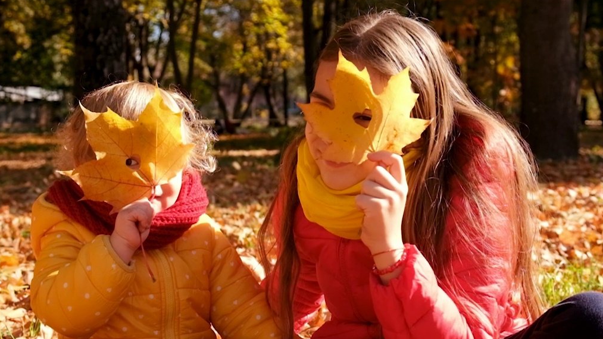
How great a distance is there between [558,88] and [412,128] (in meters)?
7.90

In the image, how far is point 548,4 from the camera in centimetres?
854

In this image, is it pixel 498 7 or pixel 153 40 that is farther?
pixel 153 40

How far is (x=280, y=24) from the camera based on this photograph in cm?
2502

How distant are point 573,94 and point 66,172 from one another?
8.40 metres

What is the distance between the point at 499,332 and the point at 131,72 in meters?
24.8

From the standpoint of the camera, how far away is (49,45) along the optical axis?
2901cm

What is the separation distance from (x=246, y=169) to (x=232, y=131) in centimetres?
1721

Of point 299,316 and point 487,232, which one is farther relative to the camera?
point 299,316

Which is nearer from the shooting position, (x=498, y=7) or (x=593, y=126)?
(x=498, y=7)

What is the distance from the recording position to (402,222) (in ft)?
5.83

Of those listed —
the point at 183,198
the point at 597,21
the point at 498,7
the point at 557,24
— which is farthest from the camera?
the point at 597,21

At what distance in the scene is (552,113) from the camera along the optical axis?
8846 millimetres

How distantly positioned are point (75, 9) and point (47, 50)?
912 inches

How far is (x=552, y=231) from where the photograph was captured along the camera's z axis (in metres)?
4.13

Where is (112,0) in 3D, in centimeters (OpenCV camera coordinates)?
(-193, -173, 728)

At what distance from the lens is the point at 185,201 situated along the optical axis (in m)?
1.98

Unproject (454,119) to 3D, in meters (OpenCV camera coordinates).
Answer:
(0.40, -0.13, 1.86)

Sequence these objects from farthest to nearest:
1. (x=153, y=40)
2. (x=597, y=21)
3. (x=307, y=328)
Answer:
(x=153, y=40)
(x=597, y=21)
(x=307, y=328)

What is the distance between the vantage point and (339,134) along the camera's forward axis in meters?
1.58

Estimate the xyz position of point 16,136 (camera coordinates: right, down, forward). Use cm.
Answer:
(-1067, -124, 2654)

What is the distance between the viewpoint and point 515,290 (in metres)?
2.04

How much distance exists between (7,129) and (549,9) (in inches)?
1168
